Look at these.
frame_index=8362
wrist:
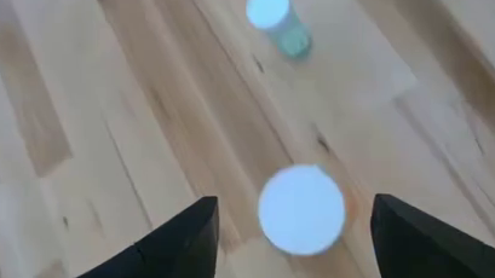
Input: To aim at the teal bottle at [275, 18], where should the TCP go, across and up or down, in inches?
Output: Shift 0.1 in left and 1.8 in up.
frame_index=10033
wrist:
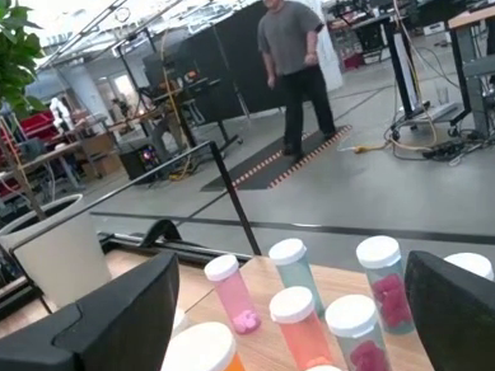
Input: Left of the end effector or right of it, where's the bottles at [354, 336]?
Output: Right, no doubt.
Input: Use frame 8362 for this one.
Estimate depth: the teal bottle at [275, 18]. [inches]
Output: I'd say 8.7 in.
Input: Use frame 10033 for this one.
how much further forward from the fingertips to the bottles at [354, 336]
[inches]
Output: 3.0 in more.
